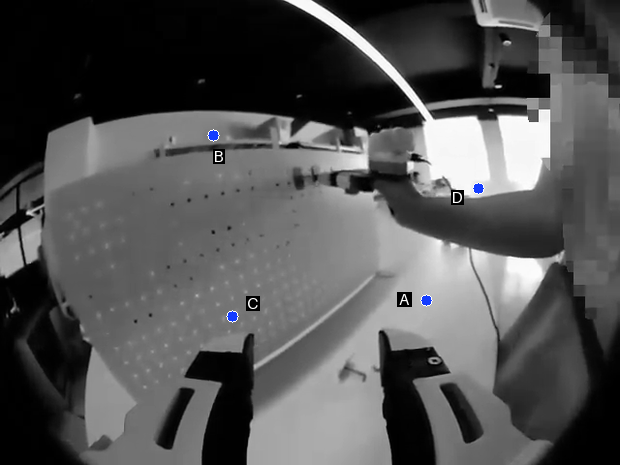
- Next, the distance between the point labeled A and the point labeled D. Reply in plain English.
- Going straight from the point labeled A to the point labeled D covers 5.191 m.
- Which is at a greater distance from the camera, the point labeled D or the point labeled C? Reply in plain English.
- Between the point labeled C and the point labeled D, the one that lies farther from the camera is the point labeled D.
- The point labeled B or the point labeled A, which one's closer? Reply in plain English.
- Of the point labeled A and the point labeled B, the one in front from the camera's view is the point labeled A.
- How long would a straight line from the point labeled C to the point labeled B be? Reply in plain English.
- The point labeled C and the point labeled B sit about 2.913 m from each other.
